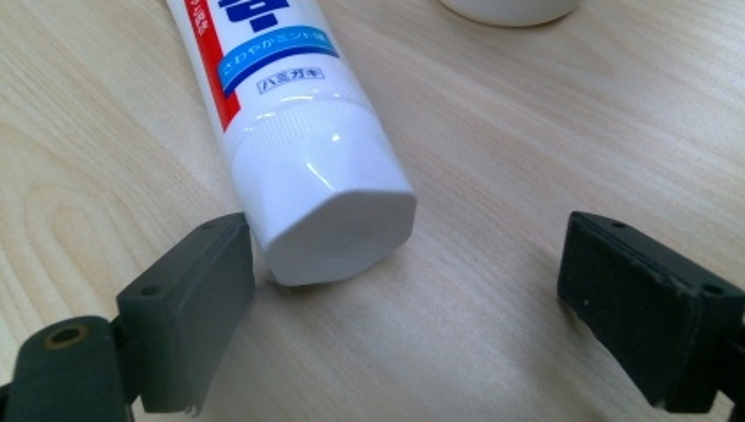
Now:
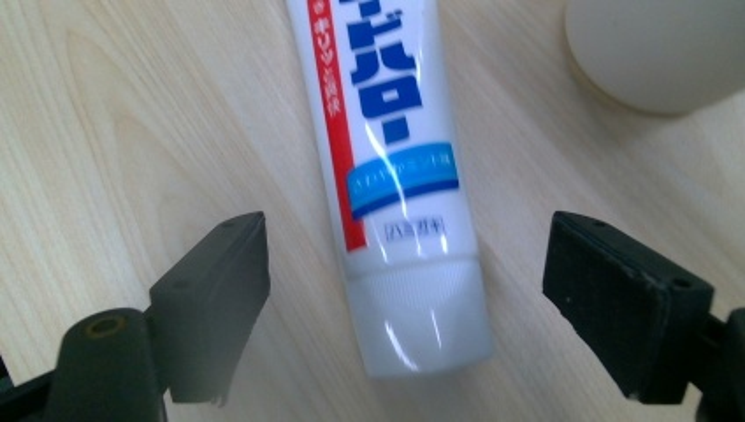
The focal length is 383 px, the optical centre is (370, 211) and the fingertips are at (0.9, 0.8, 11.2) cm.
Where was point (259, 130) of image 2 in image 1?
[146, 109]
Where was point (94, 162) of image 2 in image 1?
out of view
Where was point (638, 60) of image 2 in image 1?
out of view
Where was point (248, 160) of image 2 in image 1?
[134, 136]
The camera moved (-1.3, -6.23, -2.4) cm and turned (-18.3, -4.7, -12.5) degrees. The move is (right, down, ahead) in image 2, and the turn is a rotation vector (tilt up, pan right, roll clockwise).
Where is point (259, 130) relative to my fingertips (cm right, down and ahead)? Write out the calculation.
Same point in image 1: (146, 109)
Lens distortion: small
Corrected for the turn = (146, 109) rotated by (18.3, 4.7, 12.5) degrees = (197, -83)
Shift in y = -83 − 130 = -213 px
Pixels from centre = -83 − 211 = -294 px
Depth = (focal length × move down − pixels from centre × move ahead) ÷ shift = (383 × (-6.23) − (-294) × (-2.4)) ÷ (-213) = (-2386.09 − 705.6) ÷ (-213) = -3091.69 ÷ (-213) = 14.5 cm
Right of the camera = (x − centre x) × depth ÷ focal length = (259 − 370) × 14.5 ÷ 383 = -4.2 cm
Down from the camera = (y − centre y) × depth ÷ focal length = (130 − 211) × 14.5 ÷ 383 = -3.1 cm
Offset = (right, down, depth) − fingertips = (-4.2, -3.1, 14.5) − (0.9, 0.8, 11.2) = (-5.1, -3.9, 3.3) cm
Is that point where the fingertips would close? no
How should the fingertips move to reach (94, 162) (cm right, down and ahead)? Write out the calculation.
Same point in image 1: out of view, so can't triangulate
Estimated depth ≈ 14.3 cm
Right of the camera ≈ -10.5 cm
Down from the camera ≈ -1.9 cm
Offset = (right, down, depth) − fingertips = (-10.5, -1.9, 14.3) − (0.9, 0.8, 11.2) = (-11.4, -2.7, 3.1) cm
Is that point where the fingertips would close? no
